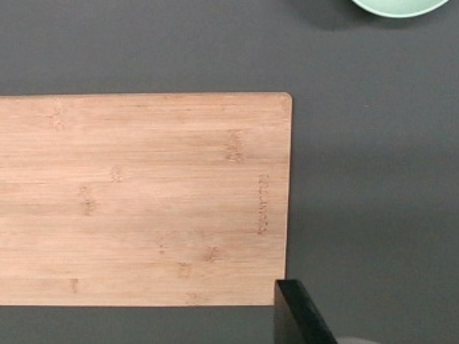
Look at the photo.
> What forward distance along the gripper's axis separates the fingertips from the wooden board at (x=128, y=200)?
0.39 m or so.
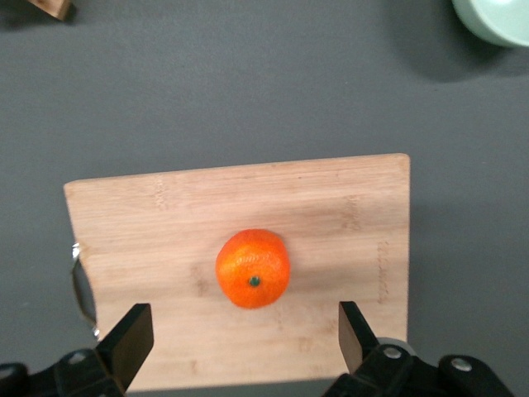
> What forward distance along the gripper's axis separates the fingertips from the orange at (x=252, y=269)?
0.10 m or so.
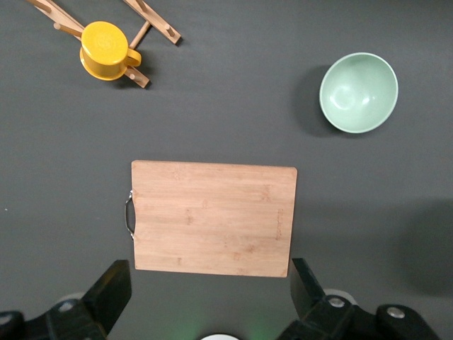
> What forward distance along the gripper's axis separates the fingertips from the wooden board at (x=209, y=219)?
0.40 m or so.
